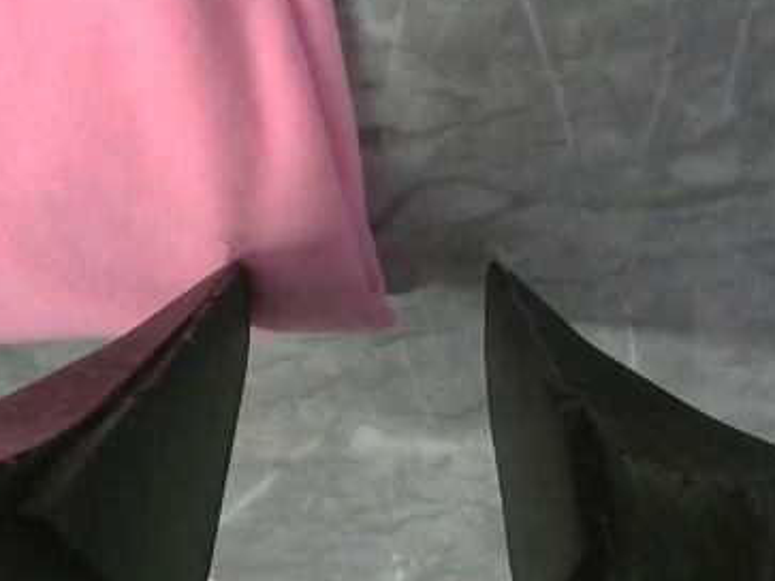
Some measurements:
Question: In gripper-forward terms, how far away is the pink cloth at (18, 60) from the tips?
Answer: 0.016 m.

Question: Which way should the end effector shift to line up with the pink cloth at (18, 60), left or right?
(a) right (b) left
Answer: (b)

